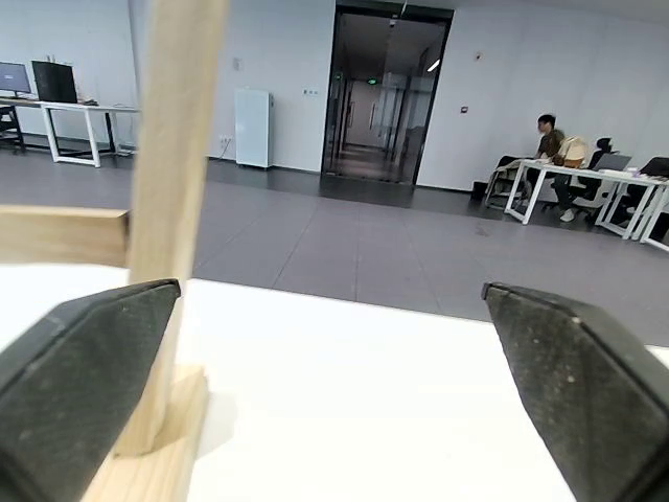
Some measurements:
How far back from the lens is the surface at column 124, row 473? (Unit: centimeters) Looks like 16.6 cm.
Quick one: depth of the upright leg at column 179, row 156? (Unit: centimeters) Looks like 13.7 cm.
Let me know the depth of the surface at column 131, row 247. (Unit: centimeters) Looks like 14.6 cm.
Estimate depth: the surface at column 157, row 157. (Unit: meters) I'd estimate 0.136 m.
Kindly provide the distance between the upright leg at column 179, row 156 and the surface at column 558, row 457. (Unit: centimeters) About 16.0 cm apart.
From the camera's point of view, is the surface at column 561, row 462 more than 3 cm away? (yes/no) yes
